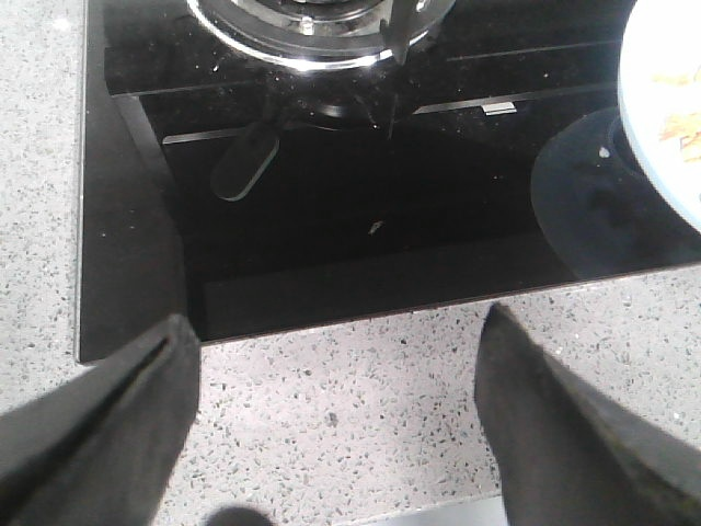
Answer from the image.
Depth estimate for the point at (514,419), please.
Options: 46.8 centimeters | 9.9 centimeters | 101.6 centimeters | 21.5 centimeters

9.9 centimeters

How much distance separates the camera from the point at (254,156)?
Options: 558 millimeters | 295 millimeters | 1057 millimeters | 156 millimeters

295 millimeters

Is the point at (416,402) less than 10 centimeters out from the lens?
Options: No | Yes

No

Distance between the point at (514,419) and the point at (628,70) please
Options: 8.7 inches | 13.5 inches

8.7 inches

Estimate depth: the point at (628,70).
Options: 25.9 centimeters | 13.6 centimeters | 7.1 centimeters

25.9 centimeters

